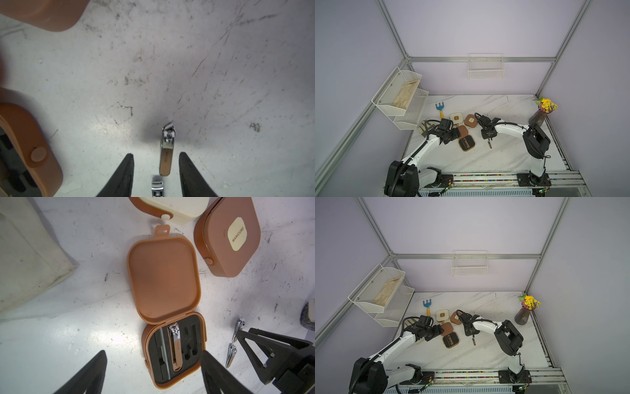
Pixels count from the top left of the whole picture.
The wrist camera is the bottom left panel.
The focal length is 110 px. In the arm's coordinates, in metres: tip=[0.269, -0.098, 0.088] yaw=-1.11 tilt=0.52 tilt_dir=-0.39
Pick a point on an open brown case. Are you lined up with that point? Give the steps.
Open brown case: at (163, 278)
Spot straight below the gripper: (135, 324)
Offset right in the picture ≈ 0.041 m
Offset up in the picture ≈ 0.062 m
Picture right, in the arm's axes = (cos(yaw), sin(yaw)) = (cos(-1.11), sin(-1.11)) = (0.445, -0.896)
Picture up, in the arm's axes = (-sin(yaw), cos(yaw)) = (0.896, 0.445)
Move = offset right · picture right + offset up · picture up = 0.041 · (0.445, -0.896) + 0.062 · (0.896, 0.445) = (0.074, -0.009) m
New position = tip + move = (0.269, -0.098) + (0.074, -0.009) = (0.343, -0.107) m
Distance to move = √(0.074² + (-0.009)²) = 0.075 m
Lined up (within 0.02 m)? 0.075 ≥ 0.02, so no
